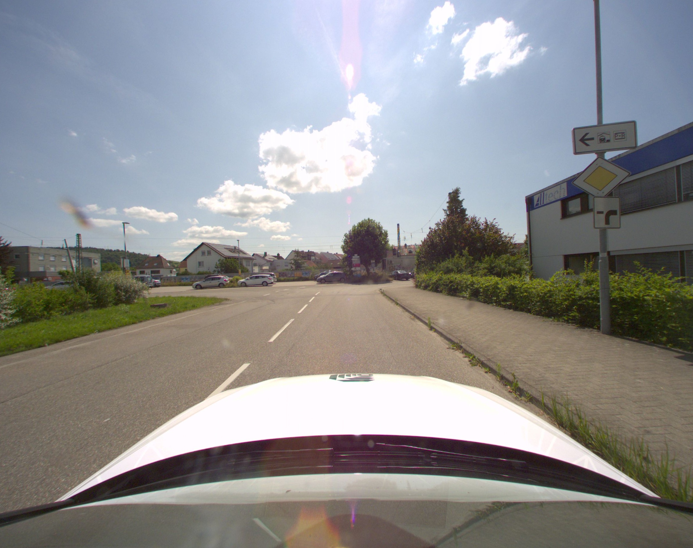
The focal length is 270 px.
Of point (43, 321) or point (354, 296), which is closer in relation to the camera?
point (43, 321)

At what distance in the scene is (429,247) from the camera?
787 inches

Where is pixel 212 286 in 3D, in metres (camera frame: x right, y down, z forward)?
(-16.83, 1.52, 33.78)

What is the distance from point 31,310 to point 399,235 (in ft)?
196

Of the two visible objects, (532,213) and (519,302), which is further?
(532,213)

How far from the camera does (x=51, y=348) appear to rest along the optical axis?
7.13m

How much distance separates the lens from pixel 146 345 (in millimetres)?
6819

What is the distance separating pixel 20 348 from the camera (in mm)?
7353

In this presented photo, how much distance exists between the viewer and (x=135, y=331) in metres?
8.91

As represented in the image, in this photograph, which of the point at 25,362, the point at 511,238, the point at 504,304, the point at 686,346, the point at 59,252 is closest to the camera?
the point at 686,346

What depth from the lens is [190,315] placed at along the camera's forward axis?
12.1 metres

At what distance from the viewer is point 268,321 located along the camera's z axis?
9086 millimetres

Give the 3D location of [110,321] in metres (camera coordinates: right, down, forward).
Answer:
(-8.98, 1.78, 10.25)

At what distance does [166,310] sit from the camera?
13.2 m

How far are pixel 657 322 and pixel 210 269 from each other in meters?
74.2

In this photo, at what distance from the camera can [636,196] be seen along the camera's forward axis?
1056 centimetres

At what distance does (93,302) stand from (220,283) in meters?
19.5

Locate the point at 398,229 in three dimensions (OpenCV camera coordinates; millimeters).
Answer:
(12560, -10488, 63935)

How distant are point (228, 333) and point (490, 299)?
892 cm

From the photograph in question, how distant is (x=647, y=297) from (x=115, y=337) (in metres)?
12.7

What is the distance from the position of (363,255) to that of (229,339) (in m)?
32.2

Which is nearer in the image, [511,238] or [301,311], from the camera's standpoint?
[301,311]

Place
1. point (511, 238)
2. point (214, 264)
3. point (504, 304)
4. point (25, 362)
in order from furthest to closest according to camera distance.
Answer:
point (214, 264) > point (511, 238) > point (504, 304) > point (25, 362)
